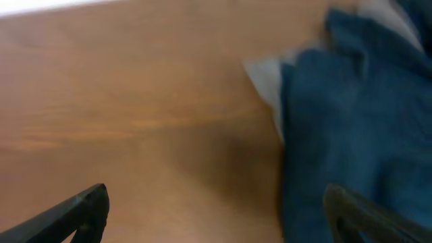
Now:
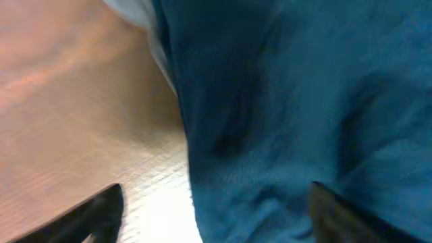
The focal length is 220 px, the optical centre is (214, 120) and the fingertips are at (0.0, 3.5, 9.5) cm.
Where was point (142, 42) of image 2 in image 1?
[267, 117]
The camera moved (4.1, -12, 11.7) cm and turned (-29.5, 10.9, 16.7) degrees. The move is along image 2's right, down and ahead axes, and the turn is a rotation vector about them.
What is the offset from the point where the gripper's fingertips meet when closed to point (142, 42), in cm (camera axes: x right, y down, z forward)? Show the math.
In image 1: (267, 117)
Lens distortion: small
Corrected for the turn = (267, 117) rotated by (29.5, -10.9, -16.7) degrees = (207, -17)
Disparity in x = 207 - 142 = 65 px
Pixels from centre = 207 - 214 = -7 px
Depth = (focal length · move right - pixels from centre · move ahead) / disparity = (220 · 4.1 - (-7) · 11.7) / 65 = (902 - (-81.9)) / 65 = 983.9 / 65 = 15.1 cm
Right of the camera = (x - centre x) · depth / focal length = (142 - 214) · 15.1 / 220 = -4.9 cm
Down from the camera = (y - centre y) · depth / focal length = (42 - 120) · 15.1 / 220 = -5.4 cm
From the fingertips = (right, down, depth) - fingertips = (-4.9, -5.4, 15.1) - (0.0, 3.5, 9.5) = (-4.9, -8.9, 5.6) cm
Between the fingers? no
